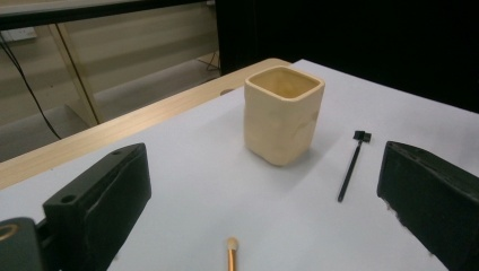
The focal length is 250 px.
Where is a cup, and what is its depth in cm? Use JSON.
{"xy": [281, 130], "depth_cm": 29.9}
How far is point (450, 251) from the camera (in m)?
0.064
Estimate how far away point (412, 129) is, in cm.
41.8
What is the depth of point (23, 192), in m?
0.302
